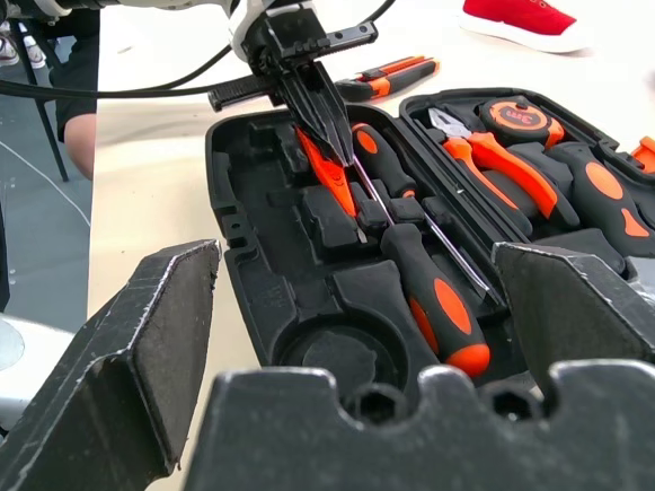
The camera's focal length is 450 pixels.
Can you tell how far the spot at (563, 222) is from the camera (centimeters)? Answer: 27.1 cm
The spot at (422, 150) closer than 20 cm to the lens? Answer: no
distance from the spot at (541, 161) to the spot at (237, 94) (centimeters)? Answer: 21.2 cm
